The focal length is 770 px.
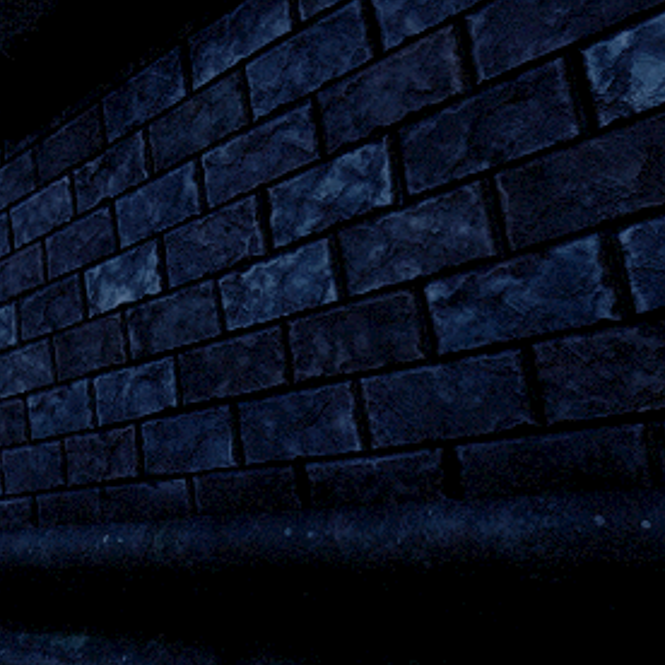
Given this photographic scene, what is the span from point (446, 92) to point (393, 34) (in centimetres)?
18

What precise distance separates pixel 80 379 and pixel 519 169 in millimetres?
1447

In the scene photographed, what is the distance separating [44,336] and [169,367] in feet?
2.03

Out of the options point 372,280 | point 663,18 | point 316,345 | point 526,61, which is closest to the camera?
point 663,18

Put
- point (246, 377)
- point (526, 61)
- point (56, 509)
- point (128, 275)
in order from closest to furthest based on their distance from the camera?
point (526, 61)
point (246, 377)
point (128, 275)
point (56, 509)

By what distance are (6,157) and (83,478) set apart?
1.08m

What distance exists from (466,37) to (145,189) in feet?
3.25

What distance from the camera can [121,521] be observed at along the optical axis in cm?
210

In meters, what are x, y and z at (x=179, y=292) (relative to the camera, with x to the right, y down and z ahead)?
(-0.37, -0.10, 1.91)

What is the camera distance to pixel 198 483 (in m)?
1.88

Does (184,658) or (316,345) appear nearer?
(316,345)

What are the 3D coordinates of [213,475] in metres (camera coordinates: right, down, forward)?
(-0.27, 0.33, 1.84)

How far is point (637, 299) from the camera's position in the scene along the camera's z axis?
1.16 metres

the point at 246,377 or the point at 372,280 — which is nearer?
the point at 372,280

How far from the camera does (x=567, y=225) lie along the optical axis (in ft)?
4.04

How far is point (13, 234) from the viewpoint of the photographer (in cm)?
248

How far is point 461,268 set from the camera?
137cm

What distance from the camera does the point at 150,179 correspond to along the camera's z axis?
199 cm

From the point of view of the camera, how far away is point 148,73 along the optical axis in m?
1.98

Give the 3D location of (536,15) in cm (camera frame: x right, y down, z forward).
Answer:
(35, -54, 125)

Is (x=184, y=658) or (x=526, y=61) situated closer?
(x=526, y=61)

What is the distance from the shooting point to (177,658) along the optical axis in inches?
82.8

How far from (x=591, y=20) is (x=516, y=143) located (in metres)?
0.23
